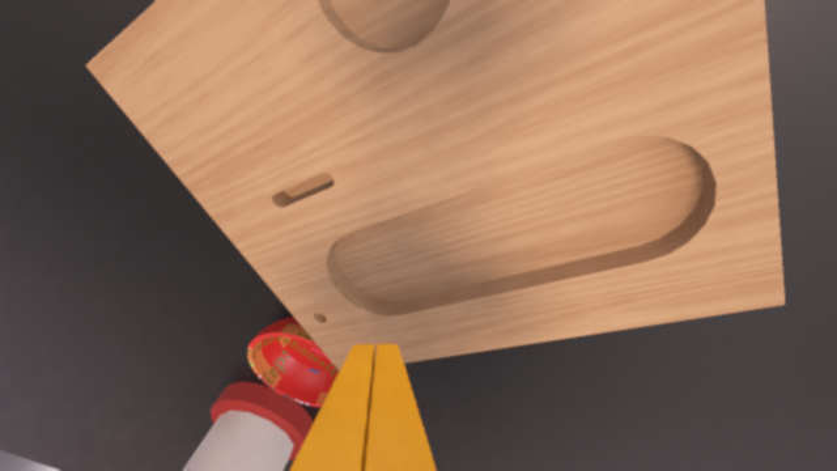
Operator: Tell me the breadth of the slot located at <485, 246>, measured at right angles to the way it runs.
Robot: About 0.05 m.
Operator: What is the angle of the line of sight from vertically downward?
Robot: About 36°.
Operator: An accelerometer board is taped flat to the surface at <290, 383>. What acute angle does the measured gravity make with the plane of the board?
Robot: About 14°.
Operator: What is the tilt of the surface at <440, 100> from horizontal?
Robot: About 0°.
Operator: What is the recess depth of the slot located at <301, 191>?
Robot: About 0.01 m.
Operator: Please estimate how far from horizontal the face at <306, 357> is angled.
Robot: About 1°.
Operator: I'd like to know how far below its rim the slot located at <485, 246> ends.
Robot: About 0.01 m.
